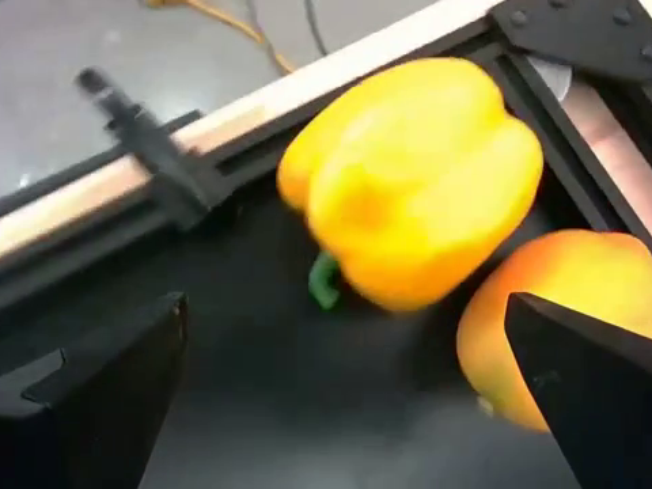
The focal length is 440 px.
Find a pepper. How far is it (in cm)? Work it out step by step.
Position in the image: (410, 170)
Edge pixels: (324, 249), (504, 108)
Size in the image = √((504 - 324)² + (249 - 108)²) = 229 px
Physical size ≈ 8.4 cm
Depth = focal length × physical size / size in the image = 440 × 8.4 / 229 = 16.1 cm
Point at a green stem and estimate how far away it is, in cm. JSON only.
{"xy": [323, 269], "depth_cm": 19.0}
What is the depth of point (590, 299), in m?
0.155
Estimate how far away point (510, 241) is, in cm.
20.6
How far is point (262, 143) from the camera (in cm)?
20.4
